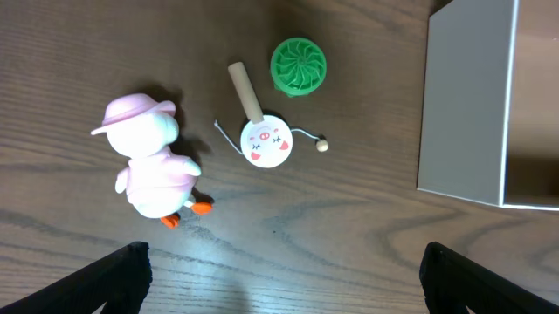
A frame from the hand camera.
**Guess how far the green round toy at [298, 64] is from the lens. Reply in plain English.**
It's about 252 mm away.

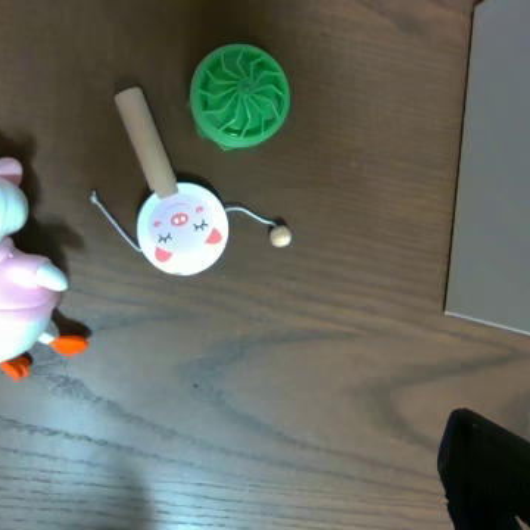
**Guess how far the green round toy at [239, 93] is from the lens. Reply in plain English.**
It's about 239 mm away.

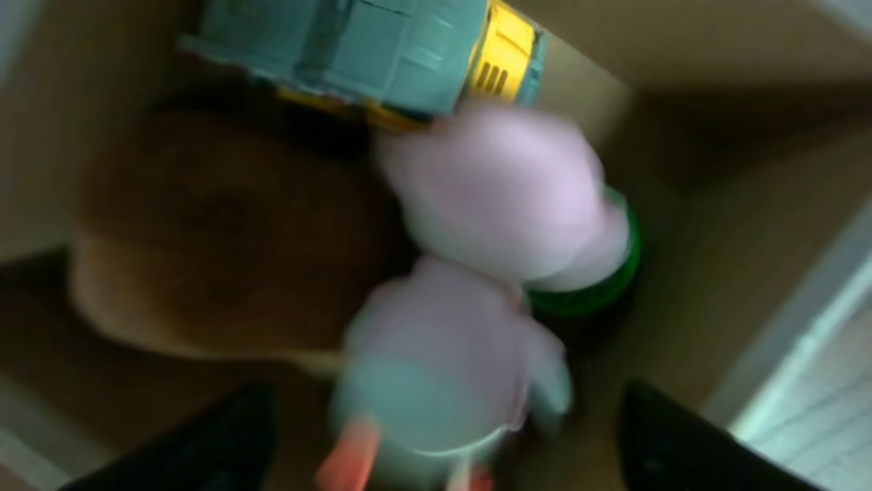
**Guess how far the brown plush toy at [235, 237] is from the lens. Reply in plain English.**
It's about 122 mm away.

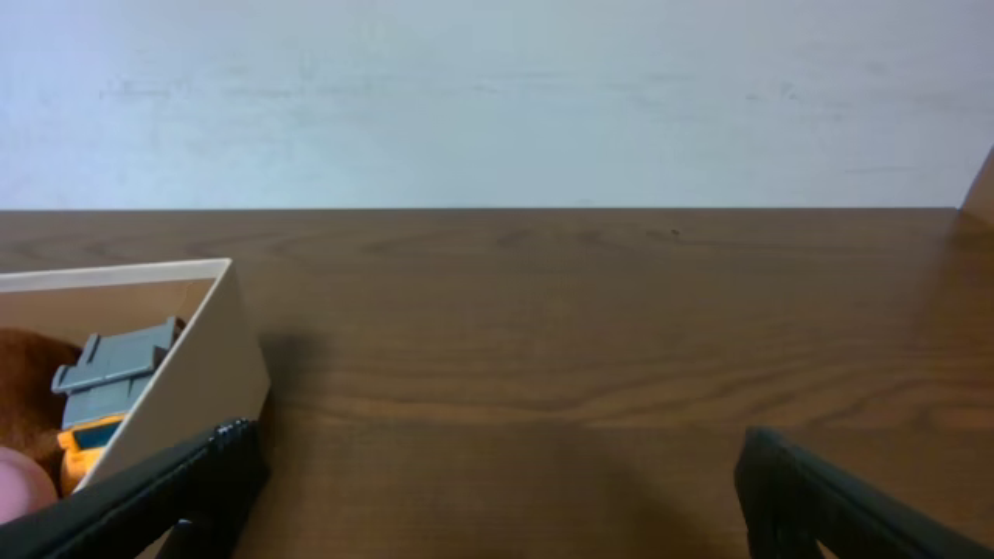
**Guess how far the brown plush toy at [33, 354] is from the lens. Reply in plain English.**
It's about 269 mm away.

